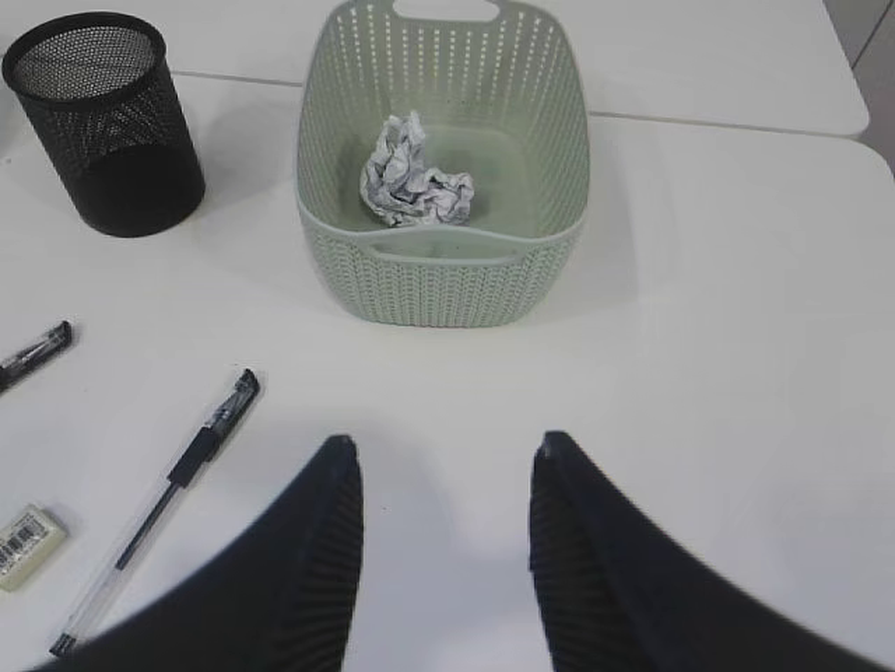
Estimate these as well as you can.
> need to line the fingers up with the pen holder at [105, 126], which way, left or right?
left
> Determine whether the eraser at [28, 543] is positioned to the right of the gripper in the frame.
No.
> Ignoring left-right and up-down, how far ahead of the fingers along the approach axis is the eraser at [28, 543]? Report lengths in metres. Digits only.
0.142
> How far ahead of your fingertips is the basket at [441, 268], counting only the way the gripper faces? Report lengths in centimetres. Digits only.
21.1
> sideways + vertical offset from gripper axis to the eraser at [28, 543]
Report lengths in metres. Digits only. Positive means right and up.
(-0.182, -0.149)
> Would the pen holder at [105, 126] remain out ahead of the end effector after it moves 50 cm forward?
No.
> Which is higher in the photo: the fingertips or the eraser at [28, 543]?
The fingertips.
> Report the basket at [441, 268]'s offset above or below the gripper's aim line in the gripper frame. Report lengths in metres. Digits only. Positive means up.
-0.046
